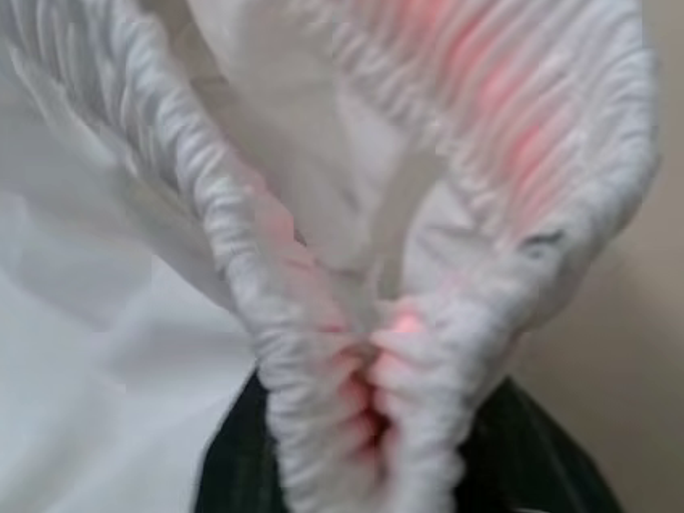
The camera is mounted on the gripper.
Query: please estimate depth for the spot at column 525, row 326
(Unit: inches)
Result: 2.4 inches
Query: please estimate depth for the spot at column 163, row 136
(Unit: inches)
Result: 2.6 inches
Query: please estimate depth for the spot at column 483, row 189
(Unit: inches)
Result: 3.2 inches
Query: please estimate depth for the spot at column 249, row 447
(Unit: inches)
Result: 2.4 inches
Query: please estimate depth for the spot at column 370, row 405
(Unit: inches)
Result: 2.6 inches
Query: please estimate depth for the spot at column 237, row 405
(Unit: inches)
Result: 2.7 inches
